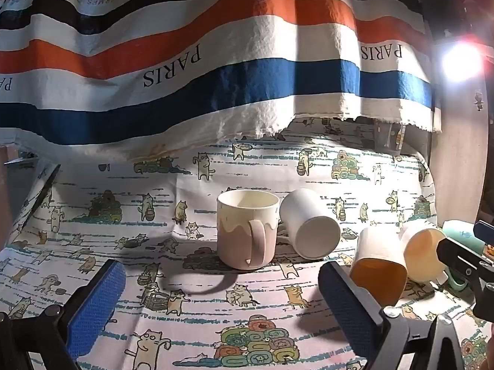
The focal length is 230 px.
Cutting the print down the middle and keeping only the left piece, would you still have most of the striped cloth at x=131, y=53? Yes.
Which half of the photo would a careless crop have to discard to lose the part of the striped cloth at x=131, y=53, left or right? Left.
